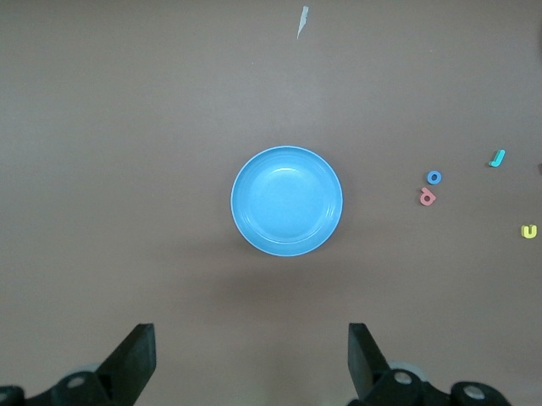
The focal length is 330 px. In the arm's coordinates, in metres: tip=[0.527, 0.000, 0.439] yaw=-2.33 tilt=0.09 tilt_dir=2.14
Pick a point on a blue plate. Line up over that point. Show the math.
Blue plate: at (286, 194)
Going straight down, the gripper lands at: (273, 198)
Gap right in the image ≈ 0.025 m
Gap up in the image ≈ 0.009 m
Image right, in the arm's axes = (cos(yaw), sin(yaw)) = (cos(-2.33), sin(-2.33)) = (-0.688, -0.725)
Image up, in the arm's axes = (-sin(yaw), cos(yaw)) = (0.725, -0.688)
Move = gap right * image right + gap up * image up = 0.025 * (-0.688, -0.725) + 0.009 * (0.725, -0.688) = (-0.011, -0.024) m
Target = tip + move = (0.527, 0.000) + (-0.011, -0.024) = (0.516, -0.024) m
Length of the move = sqrt((-0.011)^2 + (-0.024)^2) = 0.026 m
Lined up before the move (within 0.02 m)? 0.026 >= 0.02, so no
